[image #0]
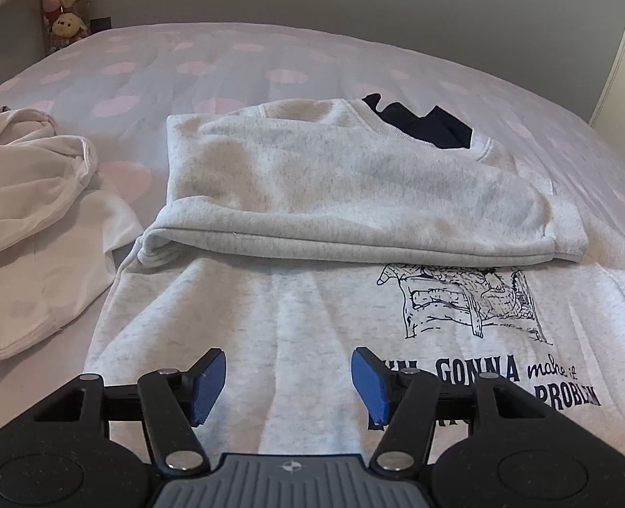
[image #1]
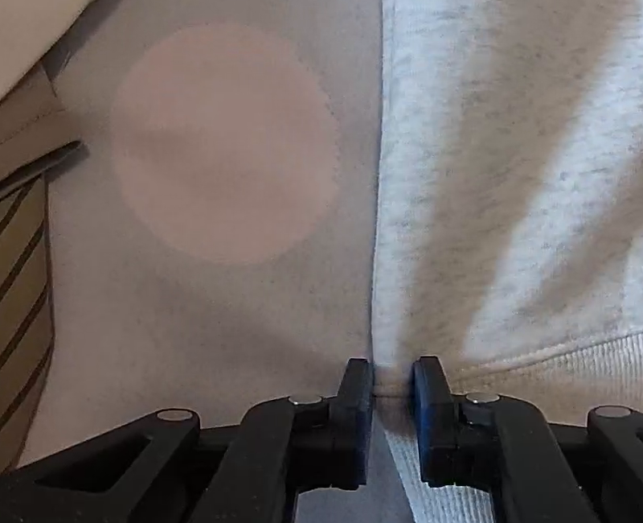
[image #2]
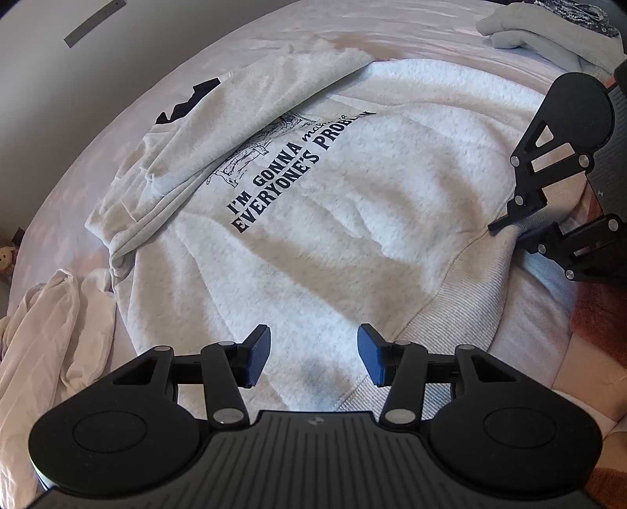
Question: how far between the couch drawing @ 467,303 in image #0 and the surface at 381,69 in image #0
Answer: 56.3 cm

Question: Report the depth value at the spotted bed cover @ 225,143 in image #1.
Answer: 17.4 cm

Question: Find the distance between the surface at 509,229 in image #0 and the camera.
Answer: 31.0 cm

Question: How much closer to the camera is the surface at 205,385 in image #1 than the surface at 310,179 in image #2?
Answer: 11.9 cm

